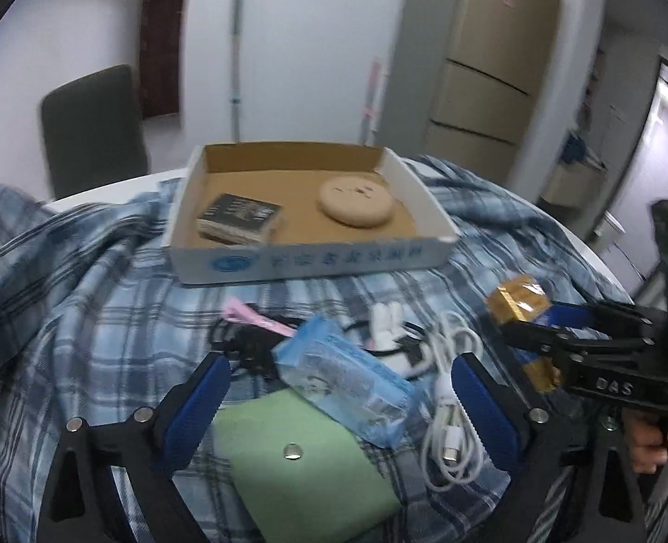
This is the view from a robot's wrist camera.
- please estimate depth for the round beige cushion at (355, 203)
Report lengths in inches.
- 11.2 in
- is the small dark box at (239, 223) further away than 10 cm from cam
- Yes
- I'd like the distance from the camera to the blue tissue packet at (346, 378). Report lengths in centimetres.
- 13.1 cm
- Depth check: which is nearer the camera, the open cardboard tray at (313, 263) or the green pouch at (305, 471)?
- The green pouch
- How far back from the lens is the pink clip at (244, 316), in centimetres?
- 16.4 cm
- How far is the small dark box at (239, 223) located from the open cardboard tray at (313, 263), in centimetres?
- 7.3 cm
